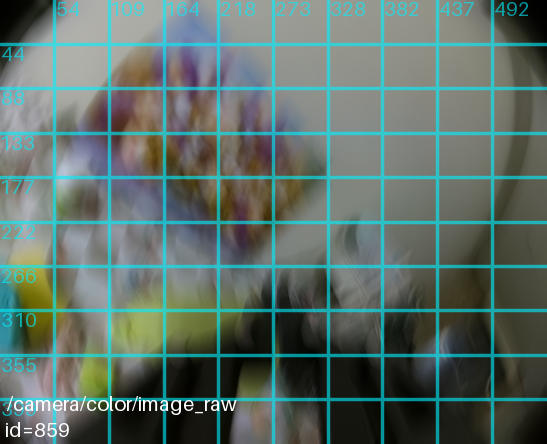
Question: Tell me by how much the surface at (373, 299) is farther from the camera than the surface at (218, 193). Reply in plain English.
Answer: 29.5 centimetres behind.

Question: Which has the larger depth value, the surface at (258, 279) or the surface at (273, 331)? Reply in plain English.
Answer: I think the surface at (258, 279).

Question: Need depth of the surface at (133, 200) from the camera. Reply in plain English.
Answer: Roughly 40.1 centimetres from the viewpoint.

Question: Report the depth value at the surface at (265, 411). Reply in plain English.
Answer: Its depth is about 31.8 centimetres.

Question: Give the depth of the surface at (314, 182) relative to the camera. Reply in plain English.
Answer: Approximately 60.8 centimetres.

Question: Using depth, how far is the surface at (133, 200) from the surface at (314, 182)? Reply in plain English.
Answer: roughly 49.8 centimetres

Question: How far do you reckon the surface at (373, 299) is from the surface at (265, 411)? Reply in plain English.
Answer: Roughly 66.2 centimetres.

